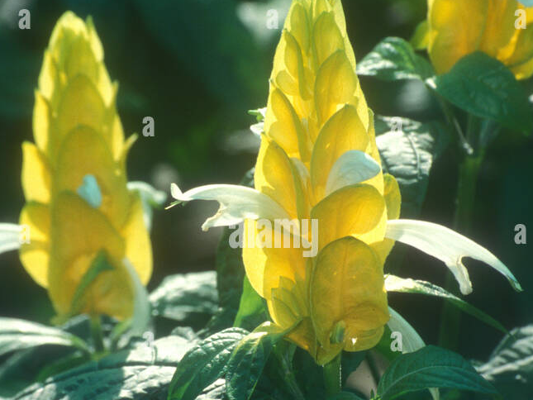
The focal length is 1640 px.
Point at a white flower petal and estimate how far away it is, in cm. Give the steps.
Position in the image: (446, 249)
Opposite edges: (387, 222), (521, 286)
Span in the image = √((521 − 387)² + (286 − 222)²) = 148 px
Physical span ≈ 4.0 cm
Depth = focal length × physical span / span in the image = 1640 × 4.0 / 148 = 44.3 cm
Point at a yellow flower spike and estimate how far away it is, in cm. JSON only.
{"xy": [324, 197], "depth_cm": 44.1}
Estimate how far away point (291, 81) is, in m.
0.440
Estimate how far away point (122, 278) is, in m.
0.550
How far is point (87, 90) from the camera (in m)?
0.531
